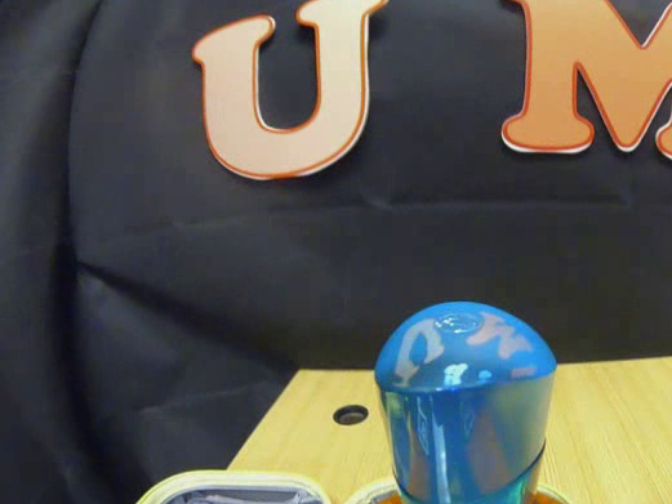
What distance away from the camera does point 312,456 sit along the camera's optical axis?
1.670ft

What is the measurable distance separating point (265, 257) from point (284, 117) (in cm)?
24.6

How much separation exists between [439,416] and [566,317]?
58.4 cm

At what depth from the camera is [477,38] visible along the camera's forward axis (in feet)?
1.526

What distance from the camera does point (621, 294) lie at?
0.510m

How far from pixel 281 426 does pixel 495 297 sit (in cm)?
40.7

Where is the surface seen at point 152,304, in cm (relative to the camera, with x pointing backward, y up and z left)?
(-77.8, -10.0, 37.9)

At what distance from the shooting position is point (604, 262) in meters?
0.503

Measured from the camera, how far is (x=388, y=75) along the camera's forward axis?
52.0 cm

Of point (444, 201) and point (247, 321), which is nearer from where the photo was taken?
point (444, 201)

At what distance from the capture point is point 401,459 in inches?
3.38

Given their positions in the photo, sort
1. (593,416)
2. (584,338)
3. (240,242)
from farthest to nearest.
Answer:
(240,242) → (584,338) → (593,416)

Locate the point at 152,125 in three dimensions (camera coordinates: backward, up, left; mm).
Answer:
(-674, 265, 352)

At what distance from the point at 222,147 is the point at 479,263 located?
45.1cm

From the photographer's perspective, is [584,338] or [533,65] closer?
[533,65]

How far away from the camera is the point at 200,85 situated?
0.626m

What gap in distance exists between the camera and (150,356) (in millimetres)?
781
